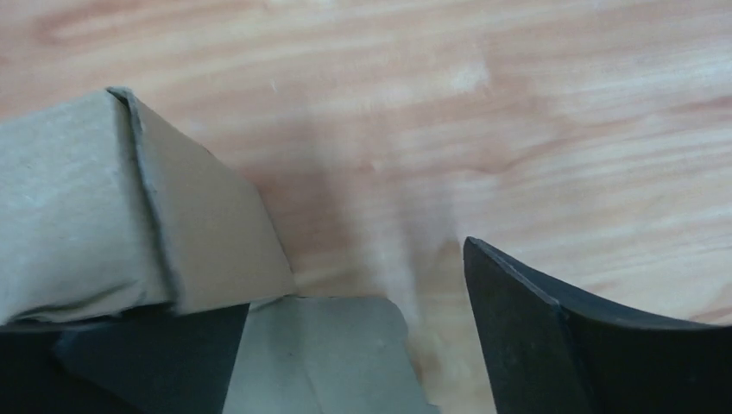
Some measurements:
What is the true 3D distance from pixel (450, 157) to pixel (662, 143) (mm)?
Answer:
98
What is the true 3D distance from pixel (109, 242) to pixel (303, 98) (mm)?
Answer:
123
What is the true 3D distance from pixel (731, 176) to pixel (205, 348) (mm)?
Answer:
226
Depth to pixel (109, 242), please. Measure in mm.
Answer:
68
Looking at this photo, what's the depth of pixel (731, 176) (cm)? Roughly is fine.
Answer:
17
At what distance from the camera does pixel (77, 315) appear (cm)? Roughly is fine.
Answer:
6
